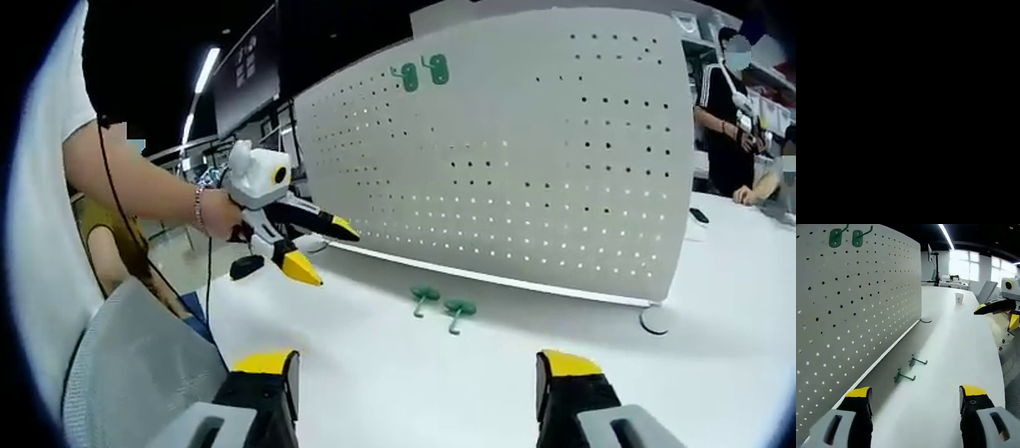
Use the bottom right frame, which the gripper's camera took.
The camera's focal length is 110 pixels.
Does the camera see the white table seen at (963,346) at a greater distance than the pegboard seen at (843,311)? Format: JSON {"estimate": true}
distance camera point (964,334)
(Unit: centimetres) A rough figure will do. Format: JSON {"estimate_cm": 38}
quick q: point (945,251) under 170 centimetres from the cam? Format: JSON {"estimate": false}
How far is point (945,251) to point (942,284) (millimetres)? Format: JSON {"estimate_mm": 2981}
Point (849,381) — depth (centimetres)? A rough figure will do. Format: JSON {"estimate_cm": 20}
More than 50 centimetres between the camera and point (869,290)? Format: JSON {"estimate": false}
